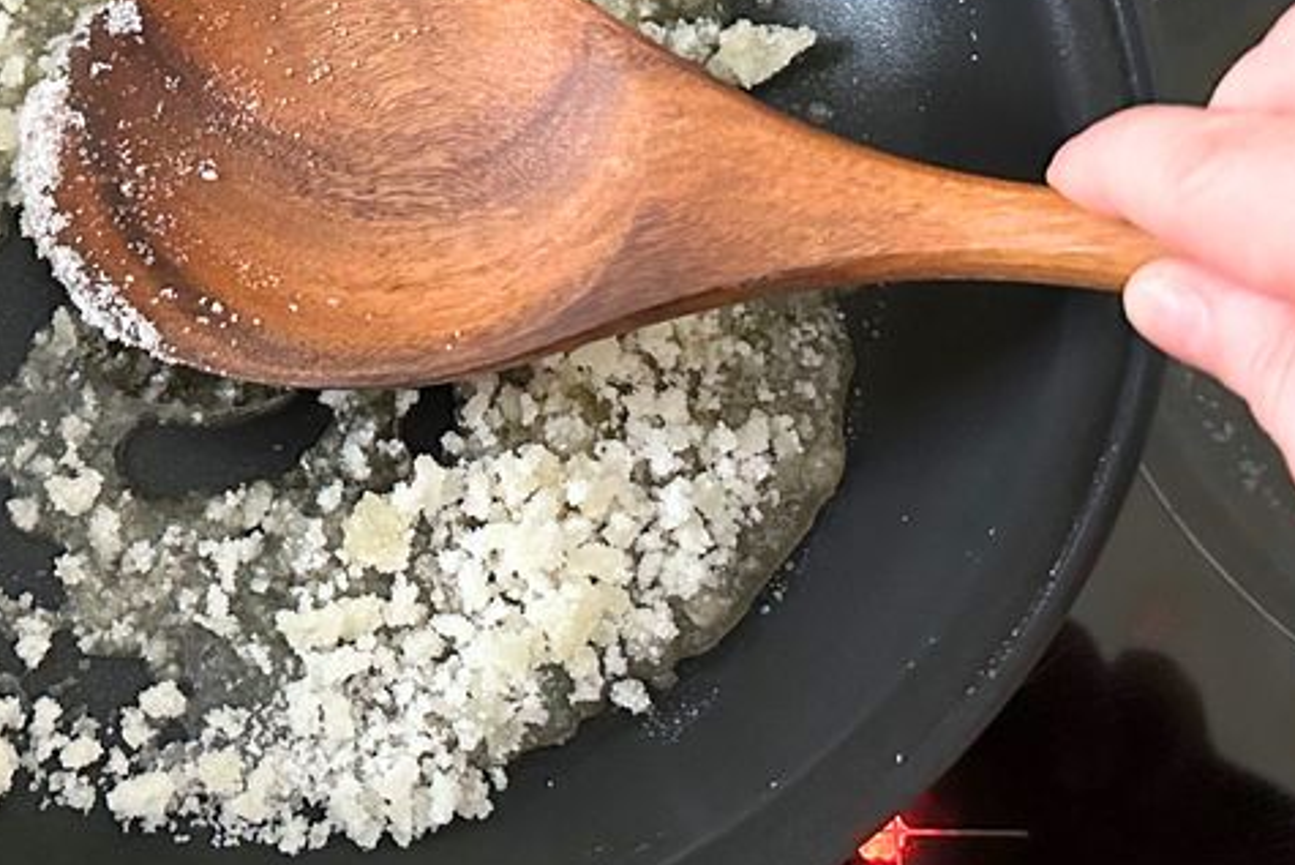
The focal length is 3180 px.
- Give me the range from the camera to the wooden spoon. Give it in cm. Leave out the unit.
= 48.7
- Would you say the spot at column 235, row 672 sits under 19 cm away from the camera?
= No.
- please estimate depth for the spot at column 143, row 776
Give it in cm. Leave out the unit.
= 45.1
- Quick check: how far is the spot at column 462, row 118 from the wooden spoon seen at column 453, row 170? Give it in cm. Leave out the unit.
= 0.8
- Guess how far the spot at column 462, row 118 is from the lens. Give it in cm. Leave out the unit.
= 48.9
